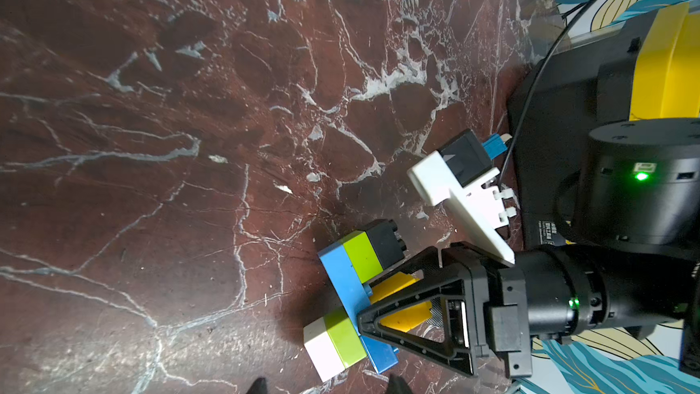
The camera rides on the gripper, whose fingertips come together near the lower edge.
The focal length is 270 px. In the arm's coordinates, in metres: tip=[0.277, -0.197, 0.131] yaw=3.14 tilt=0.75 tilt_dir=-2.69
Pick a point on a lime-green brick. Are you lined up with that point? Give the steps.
Lime-green brick: pixel (341, 330)
Going straight down, the gripper lands at: (217, 292)
Gap right in the picture ≈ 0.081 m
Gap up in the picture ≈ -0.040 m
Picture right, in the arm's axes = (cos(yaw), sin(yaw)) = (cos(3.14), sin(3.14)) = (-1.000, 0.002)
Picture up, in the arm's axes = (-sin(yaw), cos(yaw)) = (-0.002, -1.000)
Move = gap right * picture right + gap up * picture up = 0.081 * (-1.000, 0.002) + (-0.040) * (-0.002, -1.000) = (-0.081, 0.040) m
Goal = tip + move = (0.277, -0.197) + (-0.081, 0.040) = (0.196, -0.157) m
Distance to move = sqrt((-0.081)^2 + 0.040^2) = 0.090 m
Lined up (within 0.02 m)? 0.090 >= 0.02, so no
